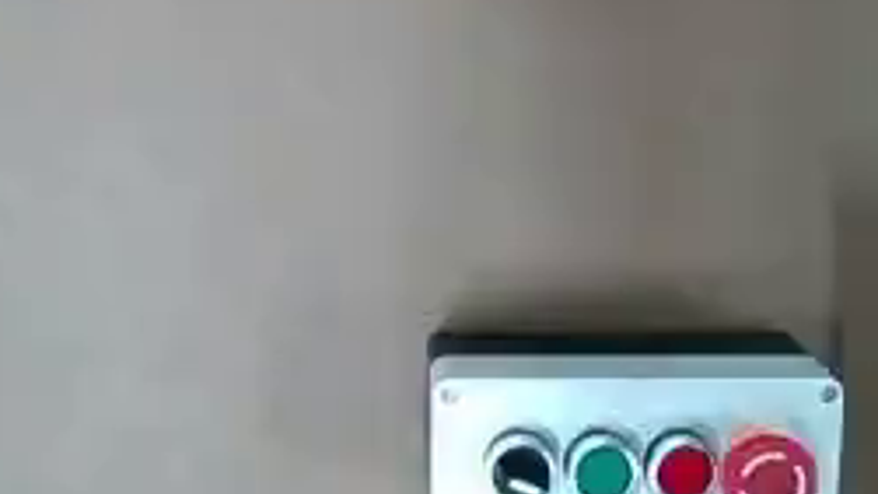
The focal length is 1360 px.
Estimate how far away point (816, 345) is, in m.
0.625
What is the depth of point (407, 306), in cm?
62.0
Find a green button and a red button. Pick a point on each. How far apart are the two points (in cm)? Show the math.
Green button: at (599, 474), depth: about 55.2 cm
Red button: at (771, 481), depth: about 54.6 cm
Difference across the image: about 6.8 cm
Depth difference = 55.2 - 54.6 = 0.6 cm
Straight-line distance = sqrt(difference across the image^2 + depth difference^2) = sqrt(6.8^2 + 0.6^2) = 6.8 cm
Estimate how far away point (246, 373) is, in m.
0.624
